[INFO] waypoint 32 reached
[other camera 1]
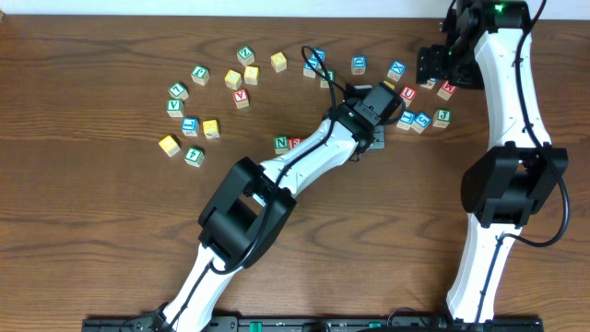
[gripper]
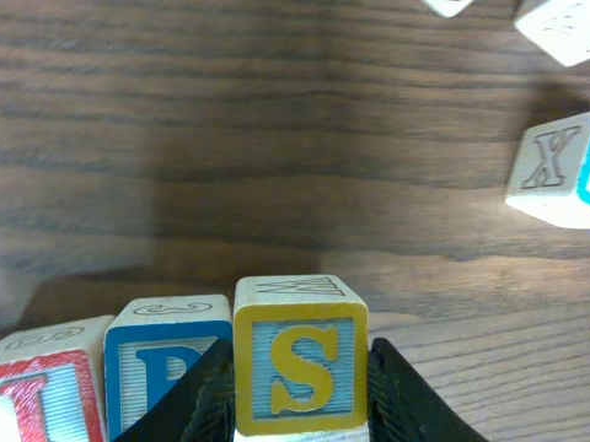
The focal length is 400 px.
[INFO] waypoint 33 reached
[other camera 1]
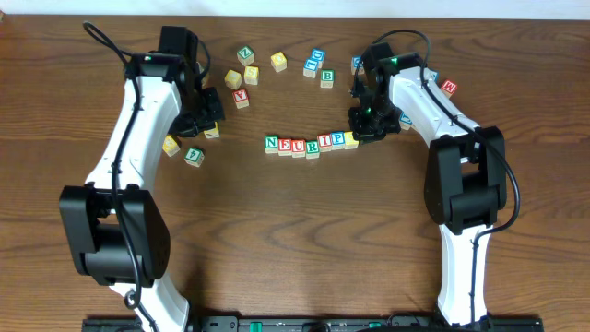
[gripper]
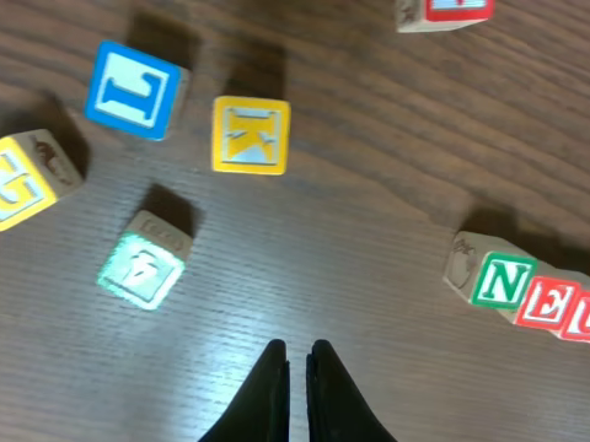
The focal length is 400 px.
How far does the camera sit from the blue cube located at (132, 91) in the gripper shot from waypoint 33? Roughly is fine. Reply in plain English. From the lens, the blue cube located at (132, 91) in the gripper shot from waypoint 33 is about 6 inches away.
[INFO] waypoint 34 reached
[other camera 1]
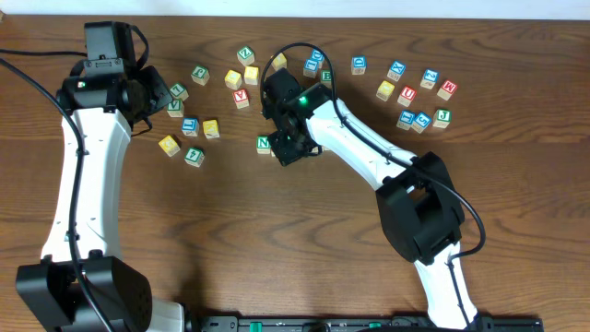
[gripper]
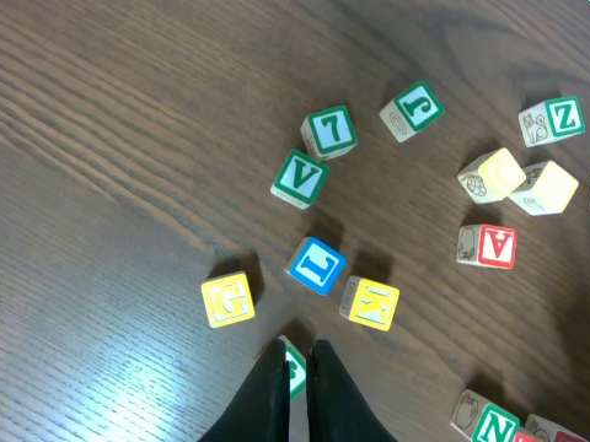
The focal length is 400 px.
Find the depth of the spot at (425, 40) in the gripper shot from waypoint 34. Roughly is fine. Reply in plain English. Looking through the camera, the spot at (425, 40) in the gripper shot from waypoint 34 is about 13 inches away.
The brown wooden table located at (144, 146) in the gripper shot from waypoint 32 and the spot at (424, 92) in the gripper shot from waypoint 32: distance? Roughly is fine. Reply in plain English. The straight-line distance between the brown wooden table located at (144, 146) in the gripper shot from waypoint 32 and the spot at (424, 92) in the gripper shot from waypoint 32 is 4 inches.
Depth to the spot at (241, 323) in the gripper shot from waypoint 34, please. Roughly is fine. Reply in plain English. In camera coordinates, the spot at (241, 323) in the gripper shot from waypoint 34 has a depth of 11 inches.
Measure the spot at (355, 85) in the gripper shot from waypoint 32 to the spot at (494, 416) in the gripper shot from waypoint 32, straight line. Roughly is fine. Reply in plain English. Taking depth into account, the spot at (355, 85) in the gripper shot from waypoint 32 and the spot at (494, 416) in the gripper shot from waypoint 32 are 5 inches apart.
